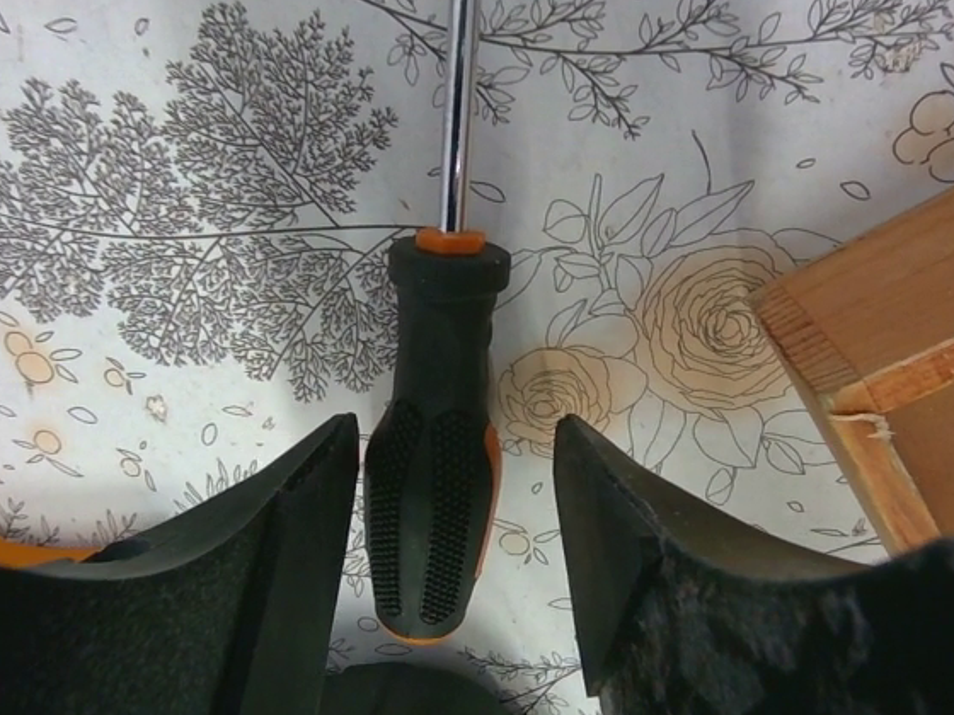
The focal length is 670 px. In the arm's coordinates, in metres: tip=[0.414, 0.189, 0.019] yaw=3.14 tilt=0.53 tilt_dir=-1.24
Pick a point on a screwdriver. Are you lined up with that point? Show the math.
Screwdriver: pixel (435, 450)
Where the gripper would land: (454, 429)
Error right in the image ≈ -0.002 m
Error up in the image ≈ 0.001 m
Image right, in the arm's axes = (cos(yaw), sin(yaw)) = (cos(3.14), sin(3.14)) = (-1.000, 0.002)
Image up, in the arm's axes = (-sin(yaw), cos(yaw)) = (-0.002, -1.000)
Move = error right * image right + error up * image up = -0.002 * (-1.000, 0.002) + 0.001 * (-0.002, -1.000) = (0.002, -0.001) m
Target = tip + move = (0.414, 0.189) + (0.002, -0.001) = (0.416, 0.188) m
Distance to move = sqrt(0.002^2 + (-0.001)^2) = 0.002 m
Lined up (within 0.02 m)? 0.002 < 0.02, so yes
